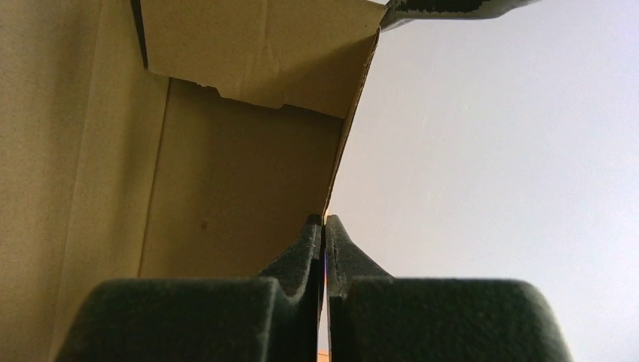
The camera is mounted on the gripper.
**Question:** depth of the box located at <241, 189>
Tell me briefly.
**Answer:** The camera sees the box located at <241, 189> at a depth of 175 millimetres.

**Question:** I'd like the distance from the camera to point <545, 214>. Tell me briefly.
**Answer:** Along the camera's viewing axis, point <545, 214> is 648 millimetres out.

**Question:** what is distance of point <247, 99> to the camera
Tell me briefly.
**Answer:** The z-distance from the camera to point <247, 99> is 151 millimetres.

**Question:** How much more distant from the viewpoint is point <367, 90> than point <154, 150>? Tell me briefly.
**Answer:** Behind point <154, 150>, at a greater camera distance, sits point <367, 90>, by 462 millimetres.

